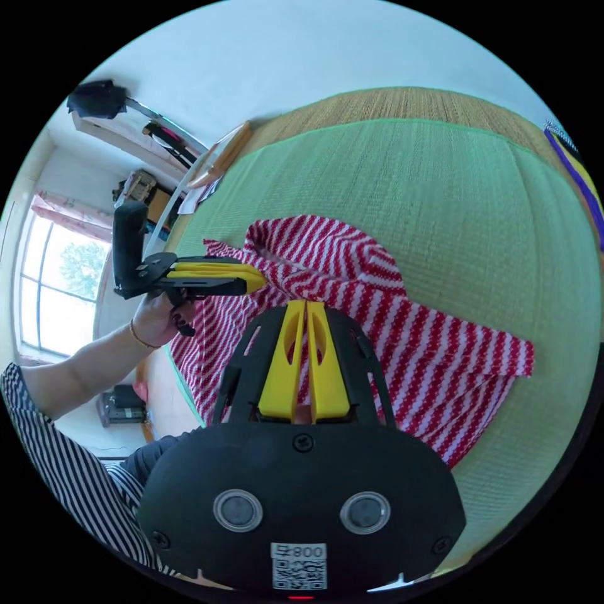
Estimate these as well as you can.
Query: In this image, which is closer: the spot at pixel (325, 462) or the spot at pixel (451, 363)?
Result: spot at pixel (325, 462)
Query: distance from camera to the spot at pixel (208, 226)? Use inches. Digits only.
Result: 21.2
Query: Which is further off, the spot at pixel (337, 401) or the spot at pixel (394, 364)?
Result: spot at pixel (394, 364)
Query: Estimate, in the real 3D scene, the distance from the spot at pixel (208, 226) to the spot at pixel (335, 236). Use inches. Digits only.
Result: 20.6
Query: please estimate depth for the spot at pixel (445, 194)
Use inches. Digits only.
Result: 6.8
